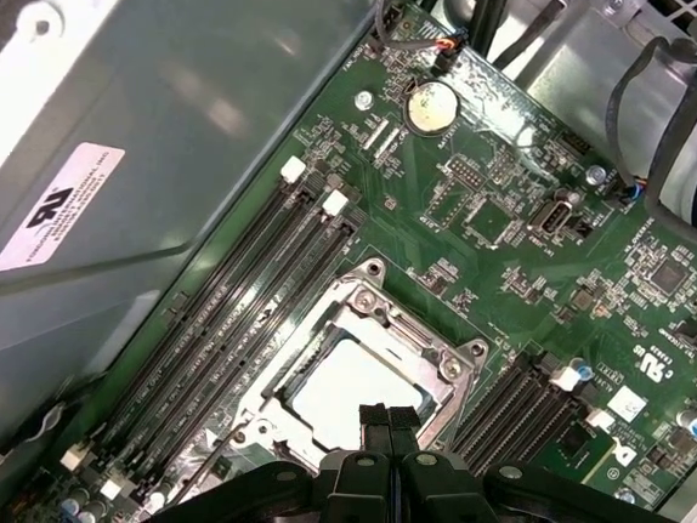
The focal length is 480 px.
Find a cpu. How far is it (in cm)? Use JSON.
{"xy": [351, 387], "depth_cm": 19.8}
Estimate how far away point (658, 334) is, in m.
0.20
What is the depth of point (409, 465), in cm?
11.0
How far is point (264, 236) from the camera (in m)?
0.20
